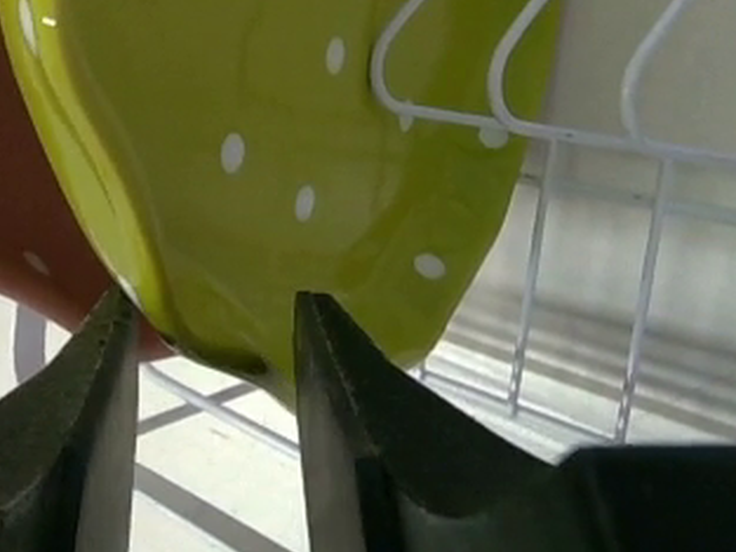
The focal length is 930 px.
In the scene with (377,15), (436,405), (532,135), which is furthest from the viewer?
(532,135)

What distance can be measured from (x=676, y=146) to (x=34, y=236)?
0.163 meters

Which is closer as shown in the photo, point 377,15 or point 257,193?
point 257,193

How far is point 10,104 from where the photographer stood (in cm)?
15.7

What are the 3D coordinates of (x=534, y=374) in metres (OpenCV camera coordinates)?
(0.046, 0.027, 0.277)

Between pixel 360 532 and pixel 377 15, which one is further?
pixel 377 15

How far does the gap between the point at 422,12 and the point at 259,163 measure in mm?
66

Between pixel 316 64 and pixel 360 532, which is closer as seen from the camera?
pixel 360 532

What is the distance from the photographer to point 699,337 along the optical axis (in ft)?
0.815

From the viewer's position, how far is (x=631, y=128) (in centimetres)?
25.1

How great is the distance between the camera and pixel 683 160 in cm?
24.6

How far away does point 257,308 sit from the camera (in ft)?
0.534

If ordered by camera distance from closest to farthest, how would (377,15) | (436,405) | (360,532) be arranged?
(360,532), (436,405), (377,15)

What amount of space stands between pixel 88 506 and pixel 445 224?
0.506ft

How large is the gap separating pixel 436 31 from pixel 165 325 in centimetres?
11.5

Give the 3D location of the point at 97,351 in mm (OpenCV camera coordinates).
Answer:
(-33, 9, 111)

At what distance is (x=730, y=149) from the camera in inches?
9.42

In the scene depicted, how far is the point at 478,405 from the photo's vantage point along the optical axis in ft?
0.955

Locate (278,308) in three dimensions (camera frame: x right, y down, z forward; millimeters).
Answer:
(-16, 6, 170)

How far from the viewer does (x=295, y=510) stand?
1.117ft

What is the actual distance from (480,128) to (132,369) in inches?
5.67

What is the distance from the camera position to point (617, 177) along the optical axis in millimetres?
257

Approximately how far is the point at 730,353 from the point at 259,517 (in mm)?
182
